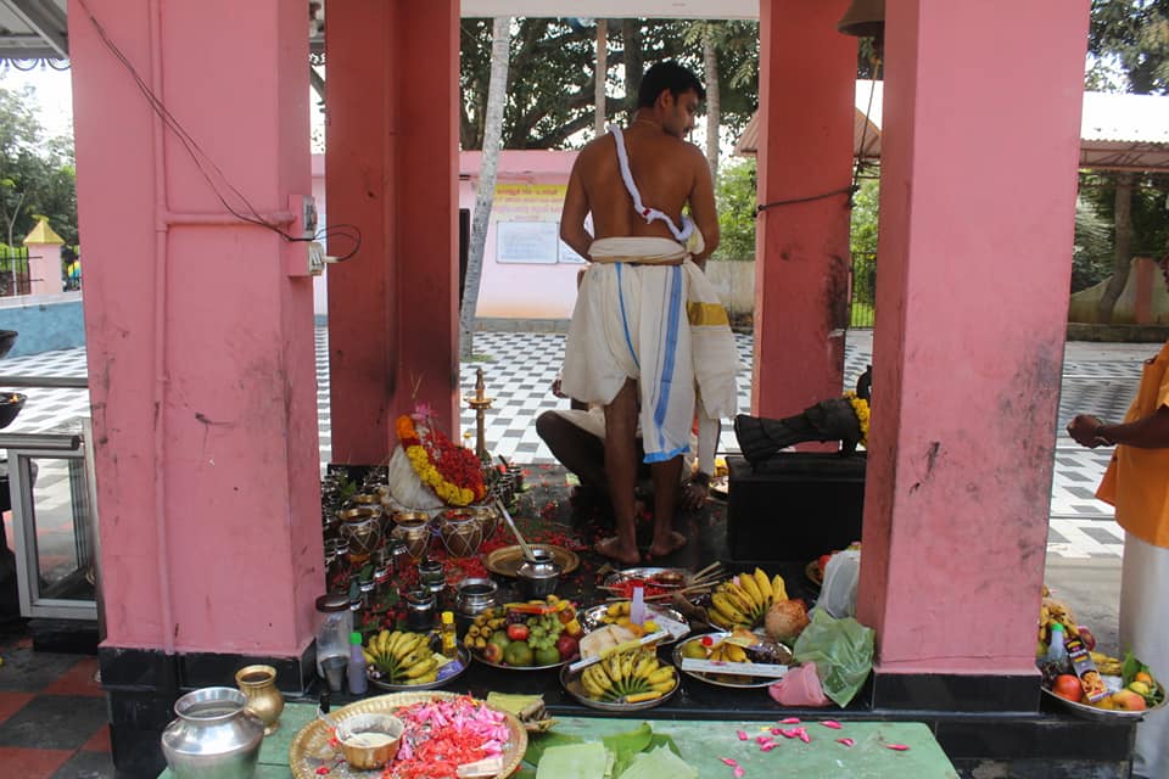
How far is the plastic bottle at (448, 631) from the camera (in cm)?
338.3
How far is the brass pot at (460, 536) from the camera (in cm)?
455.1
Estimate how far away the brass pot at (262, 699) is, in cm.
267.6
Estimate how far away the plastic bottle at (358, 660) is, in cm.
310.5
